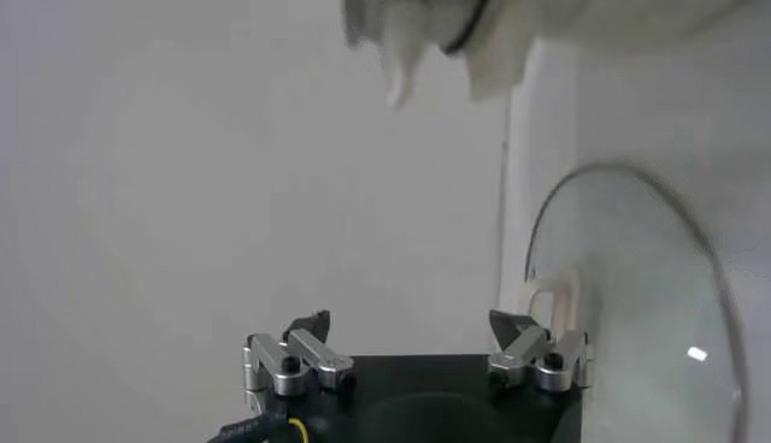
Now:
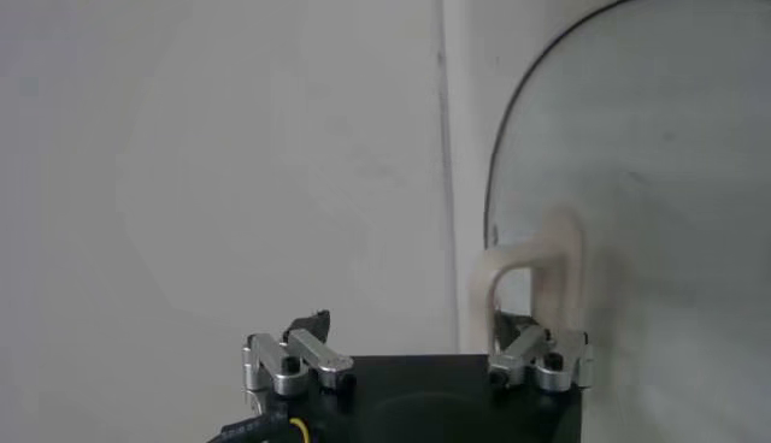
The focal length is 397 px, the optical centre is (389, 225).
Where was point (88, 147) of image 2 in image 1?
[268, 182]
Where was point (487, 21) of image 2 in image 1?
[540, 138]
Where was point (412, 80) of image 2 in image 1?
[483, 159]
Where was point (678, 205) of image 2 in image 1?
[625, 268]
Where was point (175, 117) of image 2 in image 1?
[325, 169]
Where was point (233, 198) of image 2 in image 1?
[352, 225]
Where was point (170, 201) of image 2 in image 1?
[311, 223]
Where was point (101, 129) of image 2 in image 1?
[278, 172]
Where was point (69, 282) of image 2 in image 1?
[238, 268]
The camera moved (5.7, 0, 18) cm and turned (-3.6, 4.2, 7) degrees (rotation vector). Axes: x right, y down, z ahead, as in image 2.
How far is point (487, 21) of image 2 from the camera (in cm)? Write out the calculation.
Match in image 1: (540, 138)
Lens distortion: small
Without the rotation = (540, 138) rotated by (3.6, -4.2, -7) degrees = (497, 98)
Disparity in y = 98 − 21 = 77 px
Pixels from centre = 98 − 225 = -127 px
Depth = (focal length × move down − pixels from centre × move ahead) ÷ disparity = (397 × 0 − (-127) × 18) ÷ 77 = (0 − (-2286)) ÷ 77 = 2286 ÷ 77 = 29.7 cm
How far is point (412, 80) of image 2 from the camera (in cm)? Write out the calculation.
Match in image 1: (483, 159)
Lens distortion: small
Without the rotation = (483, 159) rotated by (3.6, -4.2, -7) degrees = (444, 125)
Disparity in y = 125 − 80 = 45 px
Pixels from centre = 125 − 225 = -100 px
Depth = (focal length × move down − pixels from centre × move ahead) ÷ disparity = (397 × 0 − (-100) × 18) ÷ 45 = (0 − (-1800)) ÷ 45 = 1800 ÷ 45 = 40.0 cm
